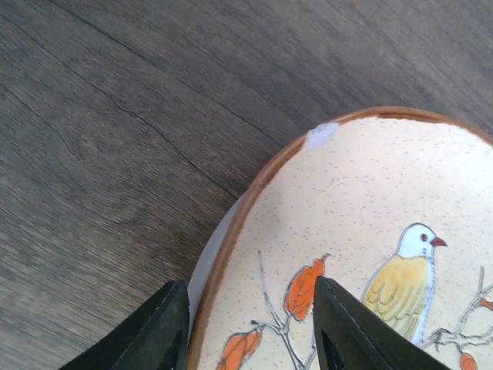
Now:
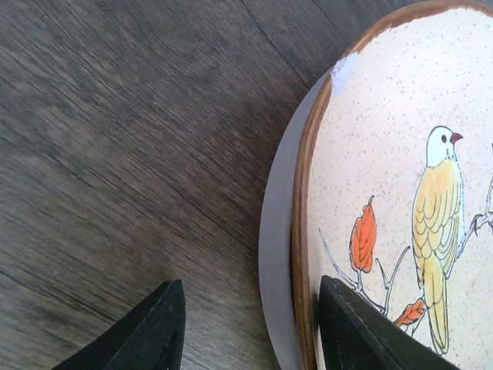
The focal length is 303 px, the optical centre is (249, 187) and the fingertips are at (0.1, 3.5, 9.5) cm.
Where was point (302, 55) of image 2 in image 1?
[235, 174]
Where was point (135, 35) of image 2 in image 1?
[68, 199]
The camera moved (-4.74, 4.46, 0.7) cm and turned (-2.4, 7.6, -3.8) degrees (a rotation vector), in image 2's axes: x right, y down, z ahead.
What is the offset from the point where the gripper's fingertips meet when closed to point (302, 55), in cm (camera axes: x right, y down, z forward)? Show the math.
Match in image 1: (235, 174)
Lens distortion: small
Without the rotation = (235, 174) rotated by (2.4, -7.6, 3.8) degrees = (196, 159)
Disparity in x = 196 − 302 = -106 px
Pixels from centre = 196 − 249 = -53 px
Depth = (focal length × move right − pixels from centre × move ahead) / disparity = (303 × (-4.74) − (-53) × 0.7) / (-106) = (-1436.22 − (-37.1)) / (-106) = -1399.12 / (-106) = 13.2 cm
Right of the camera = (x − centre x) × depth / focal length = (302 − 249) × 13.2 / 303 = 2.3 cm
Down from the camera = (y − centre y) × depth / focal length = (55 − 187) × 13.2 / 303 = -5.8 cm
Offset = (right, down, depth) − fingertips = (2.3, -5.8, 13.2) − (0.1, 3.5, 9.5) = (2.2, -9.3, 3.7) cm
Between the fingers? no
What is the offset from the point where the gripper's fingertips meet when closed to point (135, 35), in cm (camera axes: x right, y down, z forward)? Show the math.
Match in image 1: (68, 199)
Lens distortion: small
Without the rotation = (68, 199) rotated by (2.4, -7.6, 3.8) degrees = (8, 172)
Disparity in y = 172 − 35 = 137 px
Pixels from centre = 172 − 187 = -15 px
Depth = (focal length × move down − pixels from centre × move ahead) / disparity = (303 × 4.46 − (-15) × 0.7) / 137 = (1351.38 − (-10.5)) / 137 = 1361.88 / 137 = 9.9 cm
Right of the camera = (x − centre x) × depth / focal length = (135 − 249) × 9.9 / 303 = -3.7 cm
Down from the camera = (y − centre y) × depth / focal length = (35 − 187) × 9.9 / 303 = -5.0 cm
Offset = (right, down, depth) − fingertips = (-3.7, -5.0, 9.9) − (0.1, 3.5, 9.5) = (-3.8, -8.5, 0.4) cm
Between the fingers? no
